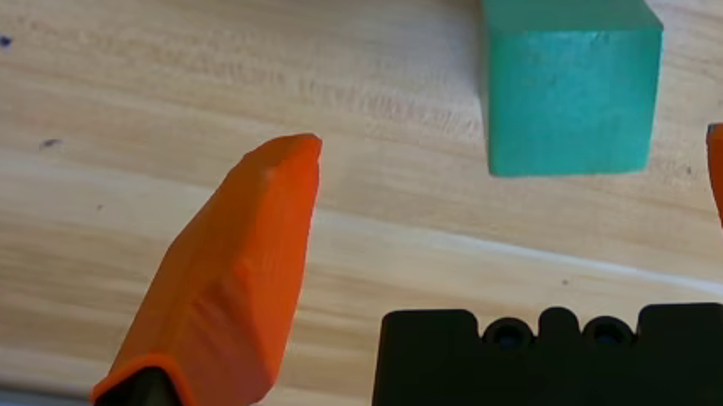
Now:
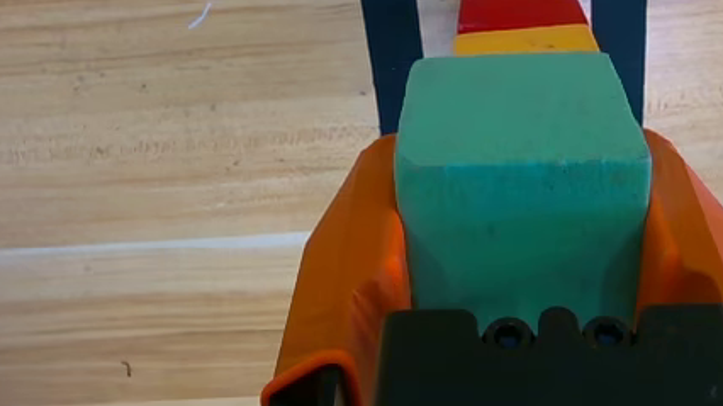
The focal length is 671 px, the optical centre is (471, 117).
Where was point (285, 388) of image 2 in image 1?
on the gripper
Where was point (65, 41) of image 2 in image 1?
out of view
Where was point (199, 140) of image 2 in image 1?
out of view
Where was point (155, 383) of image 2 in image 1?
hidden
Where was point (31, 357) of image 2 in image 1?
hidden
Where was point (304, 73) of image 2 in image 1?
out of view
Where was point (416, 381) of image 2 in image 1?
on the gripper
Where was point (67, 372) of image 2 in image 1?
hidden
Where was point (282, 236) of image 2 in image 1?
out of view
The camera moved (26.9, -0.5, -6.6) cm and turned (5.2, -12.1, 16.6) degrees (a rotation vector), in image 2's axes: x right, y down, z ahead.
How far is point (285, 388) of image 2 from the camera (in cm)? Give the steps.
In image 1: it moves with the camera, so can't triangulate
Estimated depth ≈ 8.5 cm
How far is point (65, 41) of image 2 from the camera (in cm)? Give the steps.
In image 1: out of view, so can't triangulate
Estimated depth ≈ 24.7 cm
